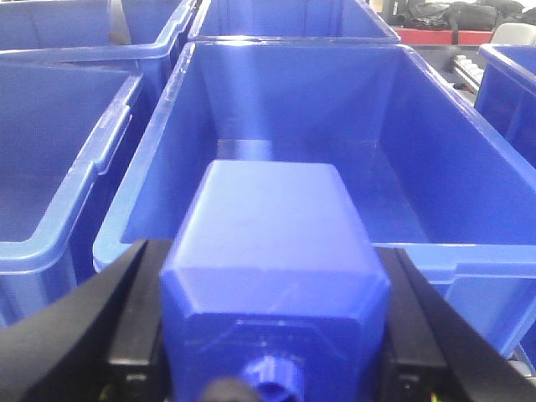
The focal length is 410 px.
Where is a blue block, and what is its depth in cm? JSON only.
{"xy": [272, 277], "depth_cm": 7.3}
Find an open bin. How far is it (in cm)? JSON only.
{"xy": [435, 210], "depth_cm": 51.0}
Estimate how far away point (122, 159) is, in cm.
44.7
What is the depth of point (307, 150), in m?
0.706
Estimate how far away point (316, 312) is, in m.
0.068
